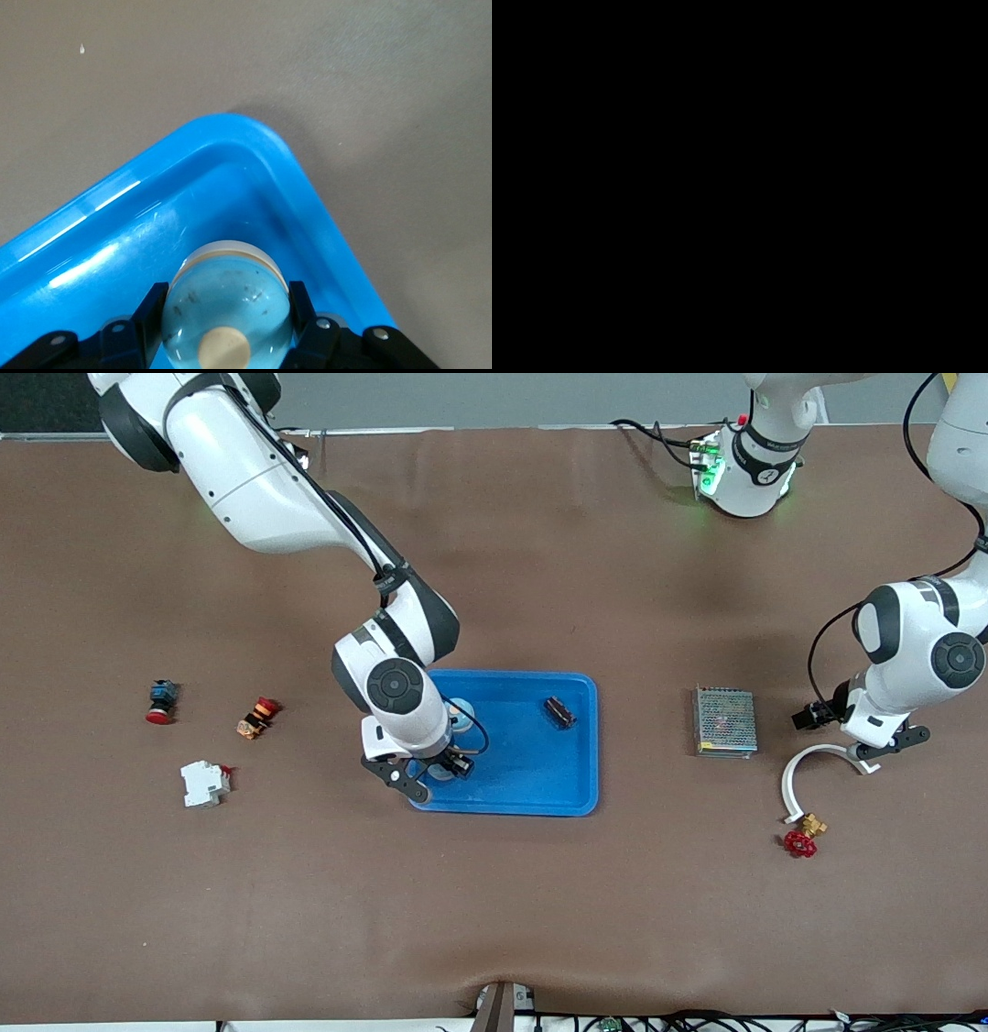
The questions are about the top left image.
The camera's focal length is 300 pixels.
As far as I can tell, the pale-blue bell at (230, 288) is 0.118 m from the camera.
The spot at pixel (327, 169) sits 0.169 m from the camera.
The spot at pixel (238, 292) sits 0.118 m from the camera.
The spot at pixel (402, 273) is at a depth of 0.175 m.
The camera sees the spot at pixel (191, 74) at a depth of 0.166 m.
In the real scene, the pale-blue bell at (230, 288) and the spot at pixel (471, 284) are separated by 0.149 m, point to point.
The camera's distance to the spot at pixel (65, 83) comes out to 0.172 m.
